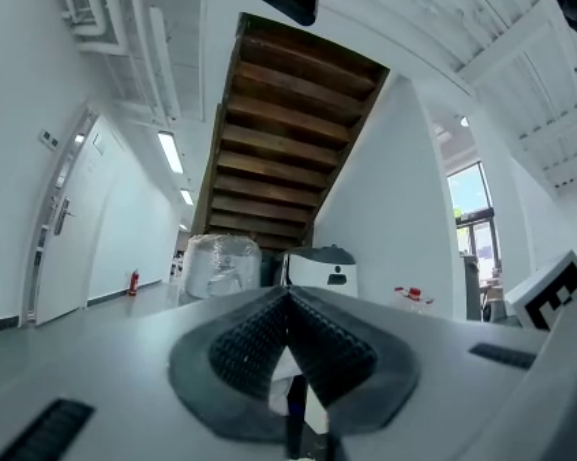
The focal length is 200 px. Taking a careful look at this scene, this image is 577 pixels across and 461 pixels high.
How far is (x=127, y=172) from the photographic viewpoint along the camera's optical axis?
227.6 cm

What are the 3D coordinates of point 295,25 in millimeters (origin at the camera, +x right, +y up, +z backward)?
(46, 1287, -906)

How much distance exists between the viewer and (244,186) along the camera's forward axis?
2.05m

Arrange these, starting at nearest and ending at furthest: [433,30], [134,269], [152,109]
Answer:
[433,30], [152,109], [134,269]

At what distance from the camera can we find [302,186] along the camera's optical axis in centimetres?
220.4

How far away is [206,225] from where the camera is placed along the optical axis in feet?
7.42

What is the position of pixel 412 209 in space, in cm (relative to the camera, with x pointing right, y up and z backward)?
(82.1, 11.5, -124.3)

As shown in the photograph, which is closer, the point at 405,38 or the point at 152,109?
the point at 405,38

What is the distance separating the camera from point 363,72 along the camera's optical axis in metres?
1.34

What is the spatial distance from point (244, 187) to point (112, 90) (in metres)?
1.83

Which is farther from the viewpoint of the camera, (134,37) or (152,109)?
(152,109)

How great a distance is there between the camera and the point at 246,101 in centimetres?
144.6

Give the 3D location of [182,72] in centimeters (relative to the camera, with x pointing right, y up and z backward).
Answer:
(-106.7, 150.0, -150.4)

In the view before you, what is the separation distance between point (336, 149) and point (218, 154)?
1.15 m

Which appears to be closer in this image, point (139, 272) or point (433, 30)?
point (433, 30)

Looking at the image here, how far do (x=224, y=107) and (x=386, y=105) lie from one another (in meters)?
1.41

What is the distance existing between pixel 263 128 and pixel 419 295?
171.7cm

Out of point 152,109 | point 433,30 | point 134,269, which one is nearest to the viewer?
point 433,30

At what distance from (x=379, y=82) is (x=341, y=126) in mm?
527

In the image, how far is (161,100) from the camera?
160.6 cm

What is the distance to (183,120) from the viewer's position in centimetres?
208.0

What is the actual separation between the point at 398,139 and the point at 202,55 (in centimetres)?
168.5

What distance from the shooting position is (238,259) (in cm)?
135.6
